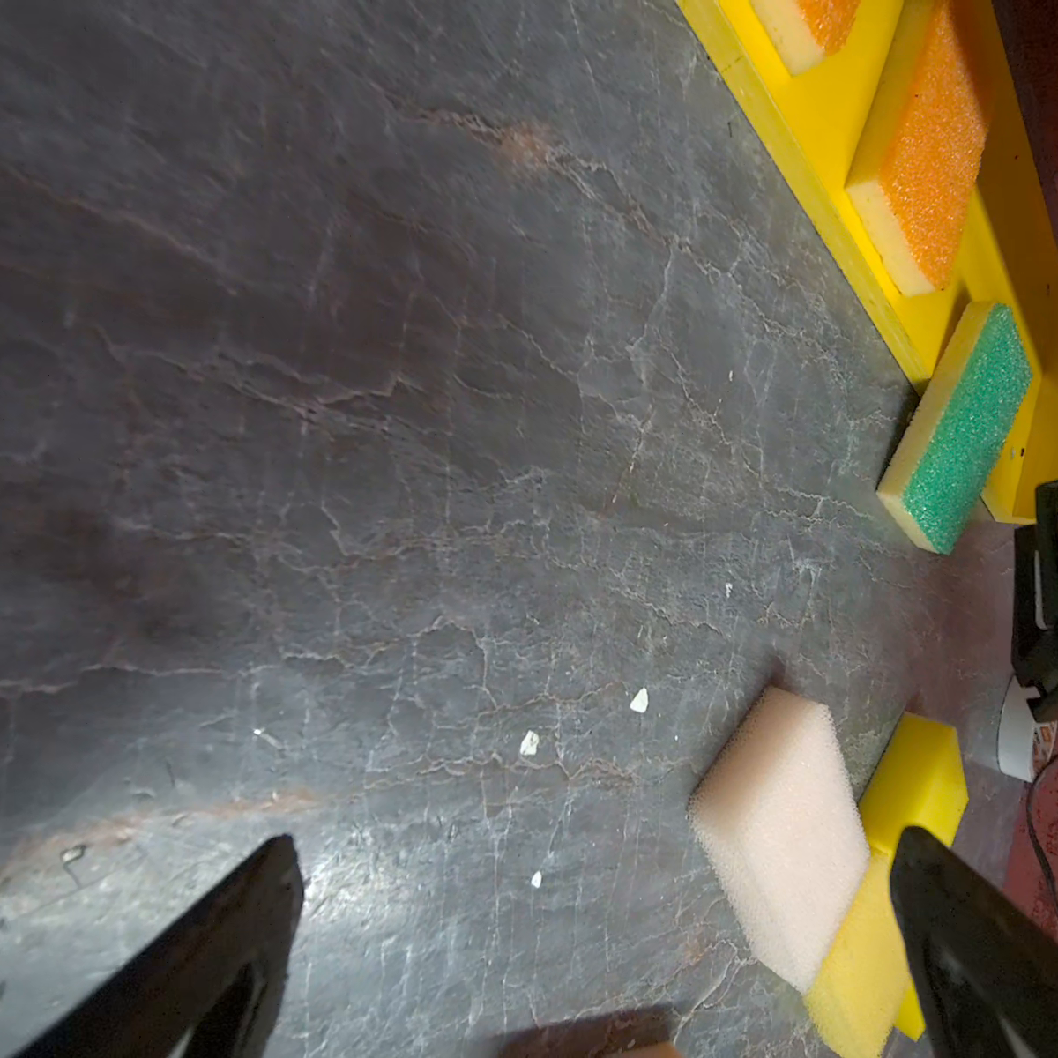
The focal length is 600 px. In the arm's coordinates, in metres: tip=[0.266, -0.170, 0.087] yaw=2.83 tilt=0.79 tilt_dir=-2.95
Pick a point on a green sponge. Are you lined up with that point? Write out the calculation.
Green sponge: at (964, 416)
Going straight down, the gripper lands at: (385, 709)
Gap right in the image ≈ 0.312 m
Gap up in the image ≈ 0.079 m
Image right, in the arm's axes = (cos(yaw), sin(yaw)) = (cos(2.83), sin(2.83)) = (-0.952, 0.307)
Image up, in the arm's axes = (-sin(yaw), cos(yaw)) = (-0.307, -0.952)
Move = gap right × image right + gap up × image up = 0.312 × (-0.952, 0.307) + 0.079 × (-0.307, -0.952) = (-0.321, 0.021) m
New position = tip + move = (0.266, -0.170) + (-0.321, 0.021) = (-0.055, -0.149) m
Distance to move = √((-0.321)² + 0.021²) = 0.322 m
Lined up (within 0.02 m)? 0.322 ≥ 0.02, so no
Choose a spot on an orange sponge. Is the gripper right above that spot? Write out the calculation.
Orange sponge: at (923, 137)
Going straight down, the gripper lands at: (385, 709)
Gap right in the image ≈ 0.224 m
Gap up in the image ≈ 0.185 m
Image right, in the arm's axes = (cos(yaw), sin(yaw)) = (cos(2.83), sin(2.83)) = (-0.952, 0.307)
Image up, in the arm's axes = (-sin(yaw), cos(yaw)) = (-0.307, -0.952)
Move = gap right × image right + gap up × image up = 0.224 × (-0.952, 0.307) + 0.185 × (-0.307, -0.952) = (-0.270, -0.107) m
New position = tip + move = (0.266, -0.170) + (-0.270, -0.107) = (-0.004, -0.277) m
Distance to move = √((-0.270)² + (-0.107)²) = 0.290 m
Lined up (within 0.02 m)? 0.290 ≥ 0.02, so no
